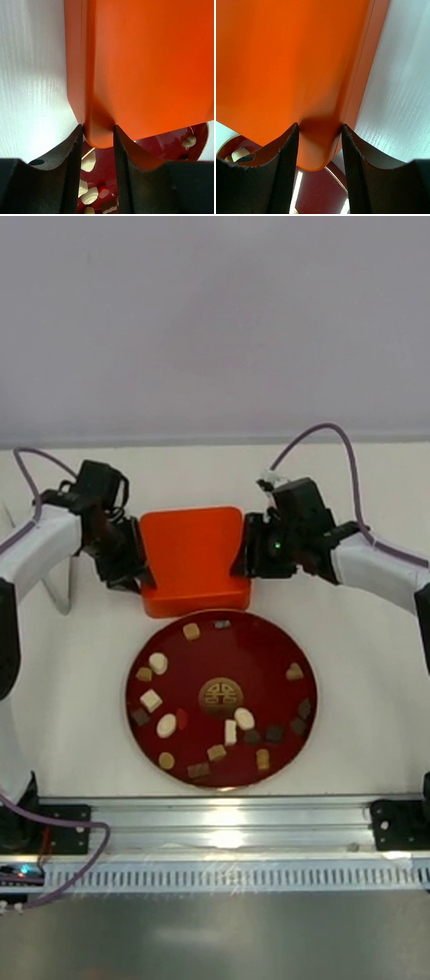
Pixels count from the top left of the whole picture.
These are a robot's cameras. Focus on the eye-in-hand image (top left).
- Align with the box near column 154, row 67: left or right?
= right
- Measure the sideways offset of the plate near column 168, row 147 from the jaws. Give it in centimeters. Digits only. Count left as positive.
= -13.3
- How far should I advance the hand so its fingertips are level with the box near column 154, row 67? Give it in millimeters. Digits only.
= 20
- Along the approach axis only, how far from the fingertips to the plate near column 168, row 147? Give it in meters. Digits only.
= 0.074
